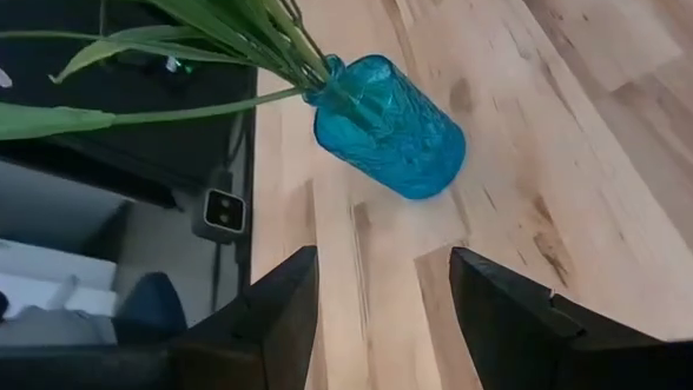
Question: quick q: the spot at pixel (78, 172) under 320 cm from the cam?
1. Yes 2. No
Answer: 1

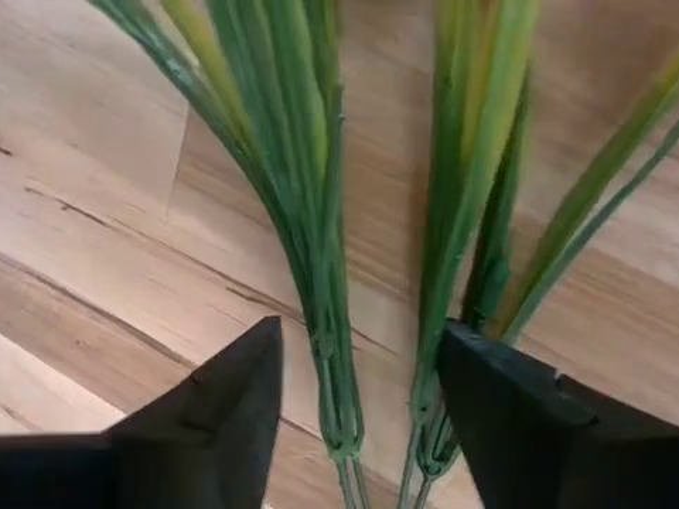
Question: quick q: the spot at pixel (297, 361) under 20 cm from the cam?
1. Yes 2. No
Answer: 1

